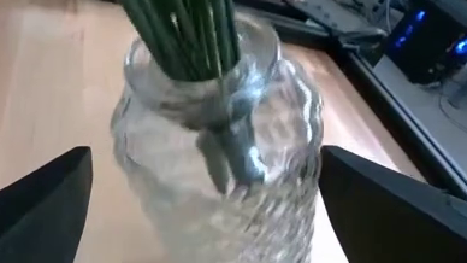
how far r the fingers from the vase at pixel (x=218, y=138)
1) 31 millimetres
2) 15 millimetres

2

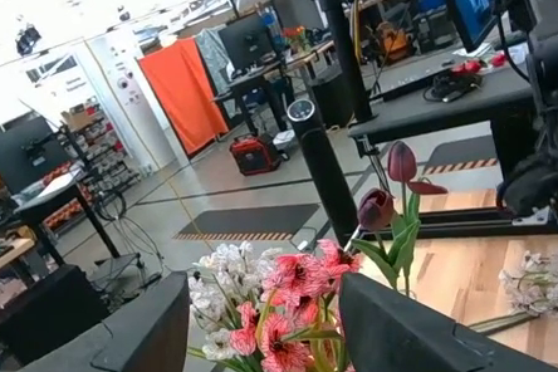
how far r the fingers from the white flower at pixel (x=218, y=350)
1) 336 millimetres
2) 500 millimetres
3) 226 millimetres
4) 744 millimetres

1

